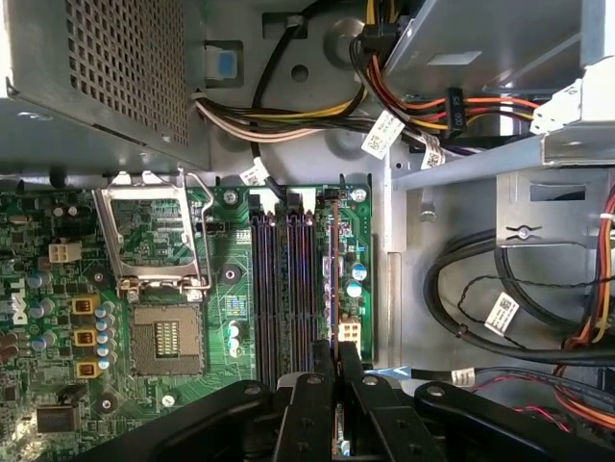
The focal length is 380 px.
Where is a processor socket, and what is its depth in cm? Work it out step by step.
Pixel: (159, 337)
Edges: (132, 340), (202, 339)
Apparent span = sqrt((202 - 132)^2 + (340 - 339)^2) = 70 px
Real span ≈ 4.0 cm
Distance from the camera = focal length * real span / apparent span = 380 * 4.0 / 70 = 21.7 cm
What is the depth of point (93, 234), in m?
0.21
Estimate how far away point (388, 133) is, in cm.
18.7
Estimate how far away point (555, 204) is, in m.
0.17
